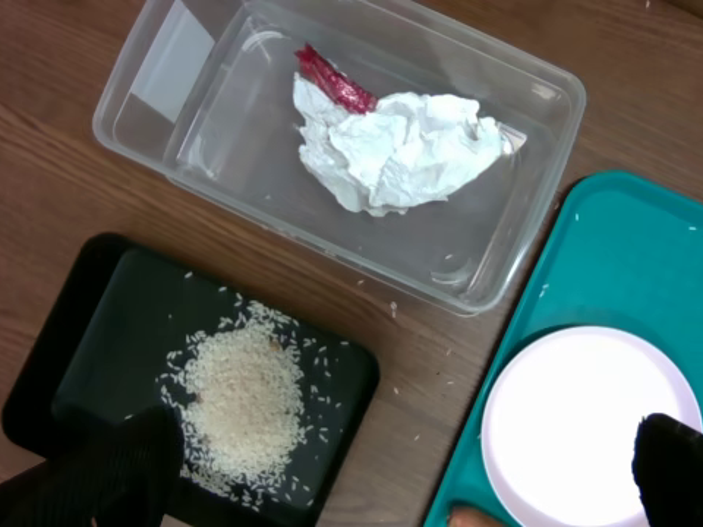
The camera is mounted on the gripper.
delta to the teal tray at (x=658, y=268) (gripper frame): Right by 22.3 centimeters / down by 11.8 centimeters / forward by 31.1 centimeters
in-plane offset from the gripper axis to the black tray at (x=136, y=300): Left by 24.5 centimeters / down by 14.3 centimeters
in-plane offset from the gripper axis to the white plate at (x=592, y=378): Right by 16.0 centimeters / down by 20.1 centimeters
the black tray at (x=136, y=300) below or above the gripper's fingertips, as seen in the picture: Above
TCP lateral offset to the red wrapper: Left by 5.4 centimeters
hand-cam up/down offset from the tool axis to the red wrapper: Up by 2.7 centimeters
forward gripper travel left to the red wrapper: 34.3 centimeters
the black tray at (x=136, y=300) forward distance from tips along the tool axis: 29.4 centimeters
